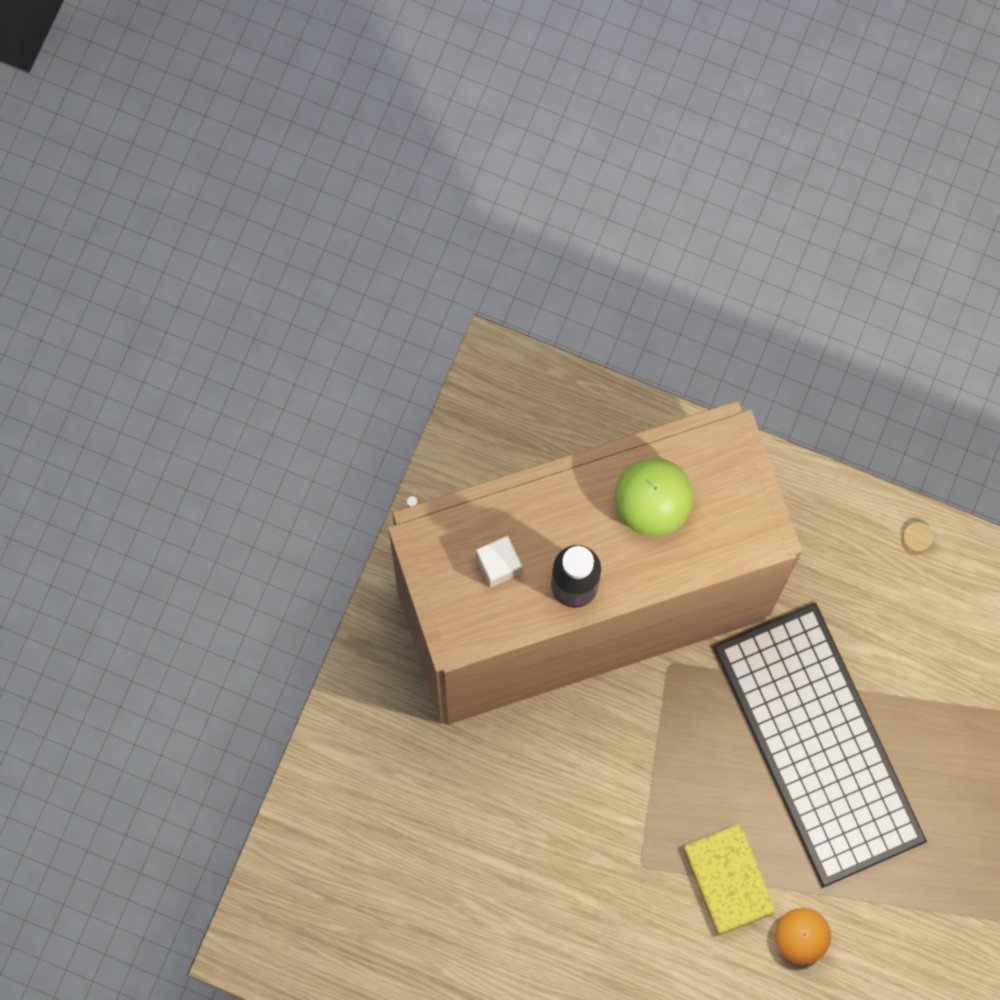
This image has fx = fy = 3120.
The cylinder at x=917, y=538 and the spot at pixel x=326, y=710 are 0.71 meters apart.
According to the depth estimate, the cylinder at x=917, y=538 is 3.61 meters from the camera.
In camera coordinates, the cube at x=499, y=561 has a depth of 3.21 meters.
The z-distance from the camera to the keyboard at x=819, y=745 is 3.56 meters.
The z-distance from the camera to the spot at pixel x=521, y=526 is 3.25 meters.
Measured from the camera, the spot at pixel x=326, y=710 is 3.58 meters away.
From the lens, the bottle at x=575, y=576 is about 3.12 meters away.
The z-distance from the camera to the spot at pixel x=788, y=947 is 3.48 meters.
